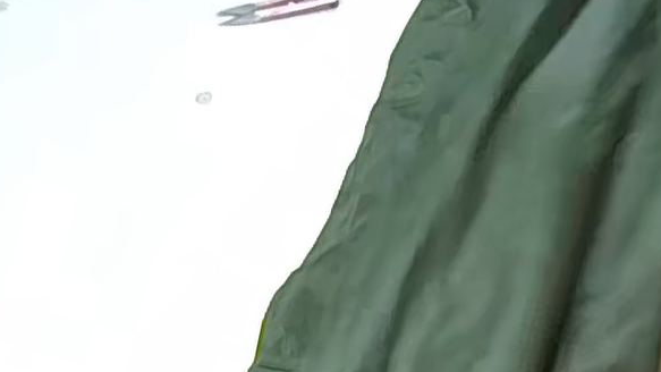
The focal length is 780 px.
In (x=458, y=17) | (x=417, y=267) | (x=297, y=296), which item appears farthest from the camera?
(x=458, y=17)

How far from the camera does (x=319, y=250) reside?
0.492 meters

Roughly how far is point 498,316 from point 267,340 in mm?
219

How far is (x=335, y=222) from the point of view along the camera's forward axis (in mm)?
507

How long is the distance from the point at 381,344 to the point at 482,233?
0.168 ft

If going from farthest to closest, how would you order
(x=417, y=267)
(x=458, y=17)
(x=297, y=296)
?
(x=458, y=17) > (x=297, y=296) > (x=417, y=267)

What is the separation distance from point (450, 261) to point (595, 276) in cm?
5.6

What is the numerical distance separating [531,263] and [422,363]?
0.052 meters

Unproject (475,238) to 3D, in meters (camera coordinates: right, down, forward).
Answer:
(0.050, 0.018, 0.266)

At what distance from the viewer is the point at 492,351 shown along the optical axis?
0.265 metres

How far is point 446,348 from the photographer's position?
0.862 feet

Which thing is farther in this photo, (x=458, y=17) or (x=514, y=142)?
(x=458, y=17)

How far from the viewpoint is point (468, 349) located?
0.865 ft

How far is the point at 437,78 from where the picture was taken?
1.792 feet

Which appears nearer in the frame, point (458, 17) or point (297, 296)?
point (297, 296)

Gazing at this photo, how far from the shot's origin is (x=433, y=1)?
1.969 ft

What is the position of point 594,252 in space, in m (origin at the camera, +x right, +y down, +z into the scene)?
(0.095, 0.024, 0.280)

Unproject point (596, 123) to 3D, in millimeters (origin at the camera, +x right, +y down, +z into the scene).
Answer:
(98, -23, 288)

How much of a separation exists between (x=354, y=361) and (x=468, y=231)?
0.058 m

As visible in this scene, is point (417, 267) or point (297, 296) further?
point (297, 296)

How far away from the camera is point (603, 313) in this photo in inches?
10.80

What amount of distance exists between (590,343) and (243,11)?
46.6 centimetres

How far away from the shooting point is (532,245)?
0.895 feet
